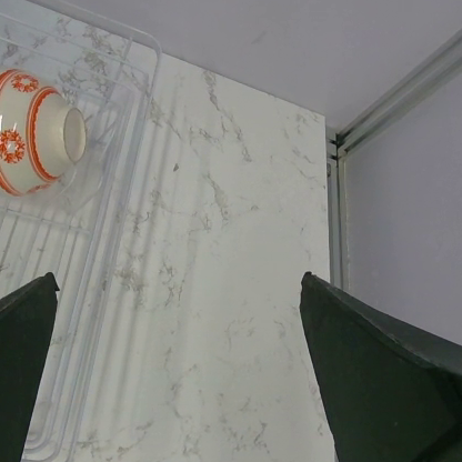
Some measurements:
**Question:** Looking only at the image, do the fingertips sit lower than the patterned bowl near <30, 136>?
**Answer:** Yes.

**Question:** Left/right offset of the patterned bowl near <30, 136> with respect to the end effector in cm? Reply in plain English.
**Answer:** 11.8 cm left.

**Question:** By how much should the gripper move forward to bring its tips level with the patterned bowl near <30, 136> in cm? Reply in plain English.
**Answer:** It's 19.9 cm.

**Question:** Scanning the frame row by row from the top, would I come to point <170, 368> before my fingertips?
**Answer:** No.

